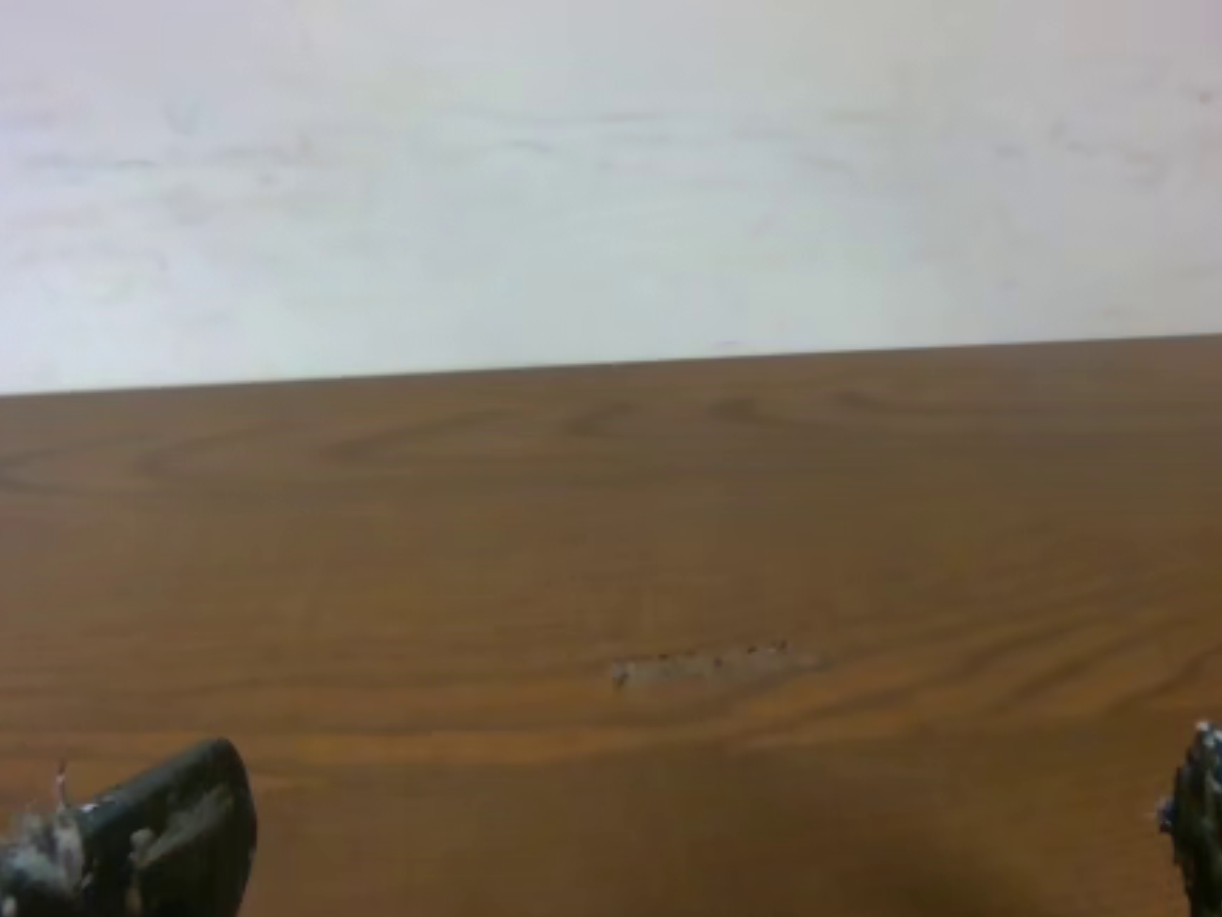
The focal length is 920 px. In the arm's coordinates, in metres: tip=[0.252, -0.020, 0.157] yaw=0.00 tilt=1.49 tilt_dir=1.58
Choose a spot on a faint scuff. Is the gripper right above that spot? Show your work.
Faint scuff: at (704, 670)
Going straight down, the gripper lands: below the picture
Error right in the picture ≈ -0.003 m
Error up in the picture ≈ 0.212 m
Picture right, in the arm's axes = (cos(yaw), sin(yaw)) = (cos(0.00), sin(0.00)) = (1.000, 0.000)
Picture up, in the arm's axes = (-sin(yaw), cos(yaw)) = (0.000, 1.000)
Move = error right × picture right + error up × picture up = -0.003 × (1.000, 0.000) + 0.212 × (0.000, 1.000) = (-0.003, 0.212) m
New position = tip + move = (0.252, -0.020) + (-0.003, 0.212) = (0.249, 0.192) m
Length of the move = √((-0.003)² + 0.212²) = 0.212 m
Lined up (within 0.02 m)? 0.212 ≥ 0.02, so no
